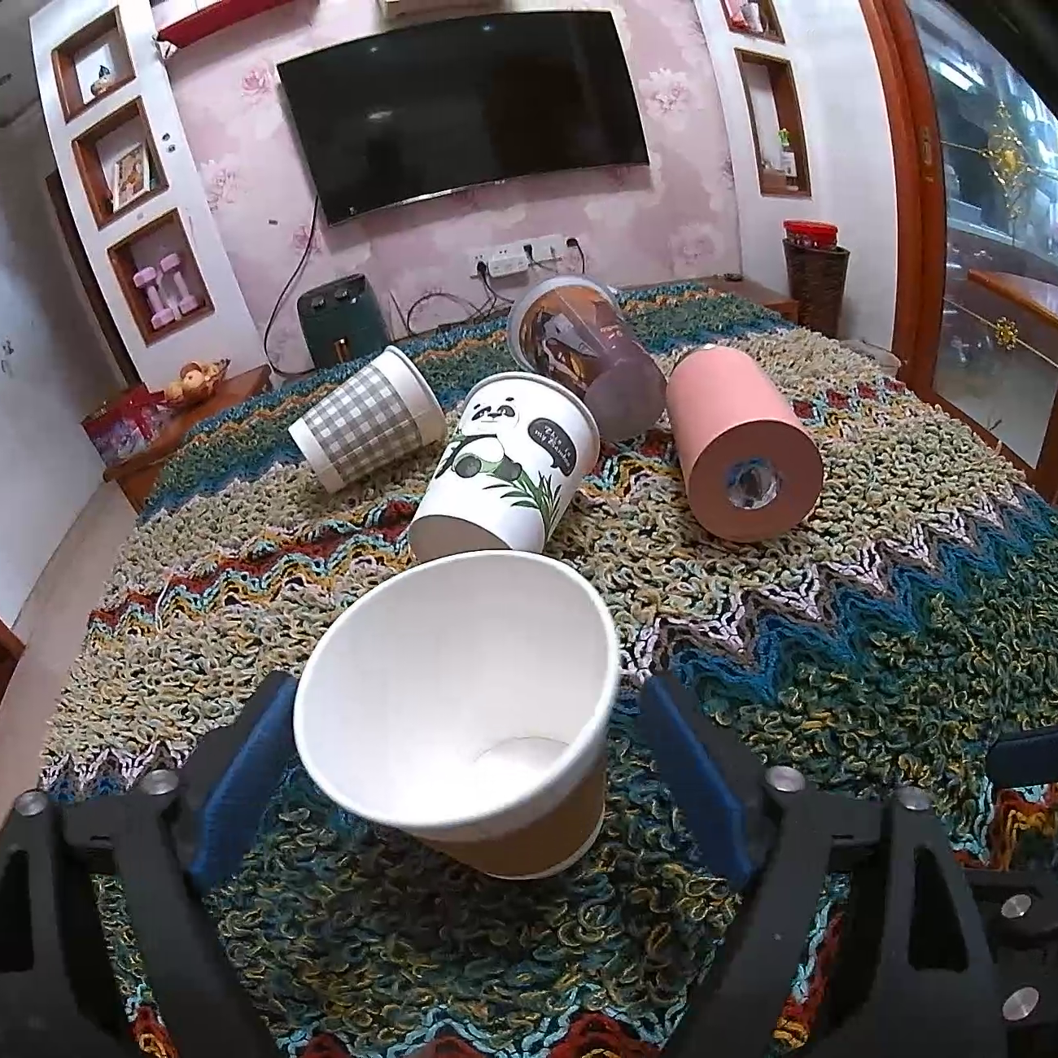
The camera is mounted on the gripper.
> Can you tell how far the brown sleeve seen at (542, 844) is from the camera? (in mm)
approx. 98 millimetres
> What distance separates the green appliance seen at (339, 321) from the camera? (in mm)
approx. 1236 millimetres
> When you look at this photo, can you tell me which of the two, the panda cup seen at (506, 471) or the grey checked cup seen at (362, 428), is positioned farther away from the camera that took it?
the grey checked cup
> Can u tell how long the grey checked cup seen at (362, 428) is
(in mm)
approx. 86 millimetres
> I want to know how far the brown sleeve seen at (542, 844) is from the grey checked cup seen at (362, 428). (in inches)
approx. 9.7 inches
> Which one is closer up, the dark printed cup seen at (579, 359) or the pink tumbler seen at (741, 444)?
the pink tumbler
